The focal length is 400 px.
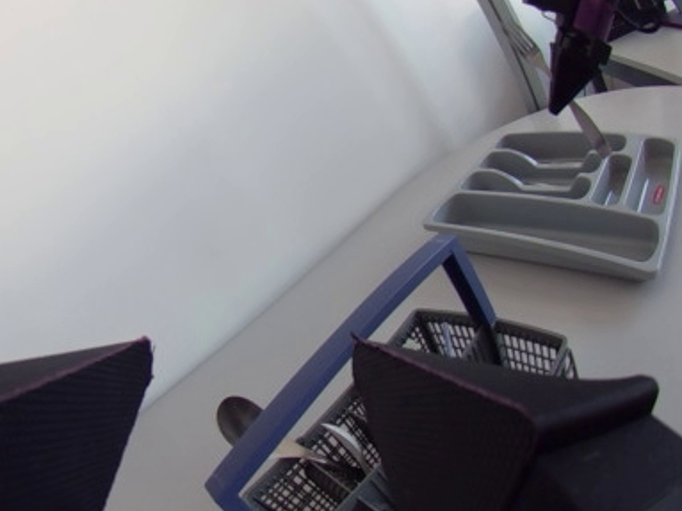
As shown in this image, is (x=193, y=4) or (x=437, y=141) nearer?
(x=193, y=4)

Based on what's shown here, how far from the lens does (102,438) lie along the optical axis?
0.07m

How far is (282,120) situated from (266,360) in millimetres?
449

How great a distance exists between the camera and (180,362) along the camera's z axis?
2.283 feet

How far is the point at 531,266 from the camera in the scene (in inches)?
19.20

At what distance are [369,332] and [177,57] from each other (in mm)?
644

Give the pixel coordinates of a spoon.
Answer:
[237, 421]

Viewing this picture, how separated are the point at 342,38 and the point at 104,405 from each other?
0.89m

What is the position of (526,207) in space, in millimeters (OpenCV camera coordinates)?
(266, -64, 528)

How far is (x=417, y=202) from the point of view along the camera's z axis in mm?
808

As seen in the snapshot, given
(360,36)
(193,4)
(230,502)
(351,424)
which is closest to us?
(230,502)

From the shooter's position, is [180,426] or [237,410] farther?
[180,426]

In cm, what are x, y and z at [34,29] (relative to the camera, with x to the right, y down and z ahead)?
(-50.9, -40.5, 46.9)

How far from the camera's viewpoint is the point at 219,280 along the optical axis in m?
0.72

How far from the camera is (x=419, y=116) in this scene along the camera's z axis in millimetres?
934

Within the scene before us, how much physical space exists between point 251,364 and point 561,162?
627 mm

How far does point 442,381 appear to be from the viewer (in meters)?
0.07

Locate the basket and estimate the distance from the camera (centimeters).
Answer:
(479, 340), 29.3 centimeters

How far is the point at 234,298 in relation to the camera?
0.74m
